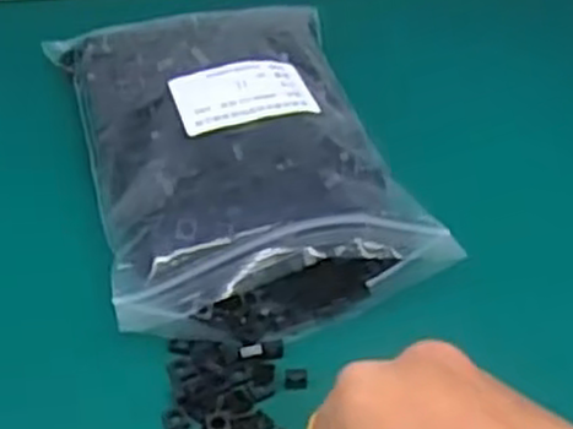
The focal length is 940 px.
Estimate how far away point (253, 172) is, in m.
0.40
